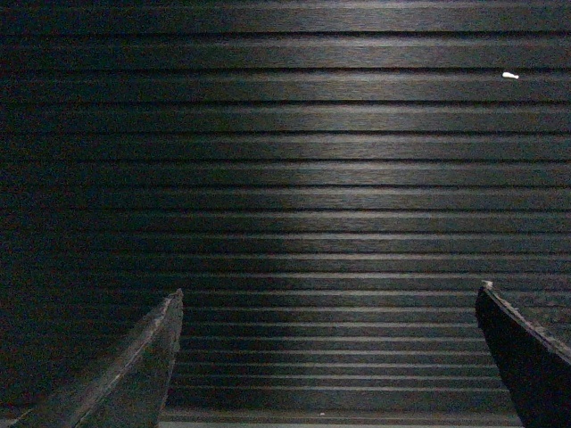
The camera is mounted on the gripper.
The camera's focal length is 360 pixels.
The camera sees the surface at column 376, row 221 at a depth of 12 inches.
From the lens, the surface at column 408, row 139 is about 11 inches away.
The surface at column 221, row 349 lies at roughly 15 inches from the camera.
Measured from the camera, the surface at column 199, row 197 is 12 inches away.
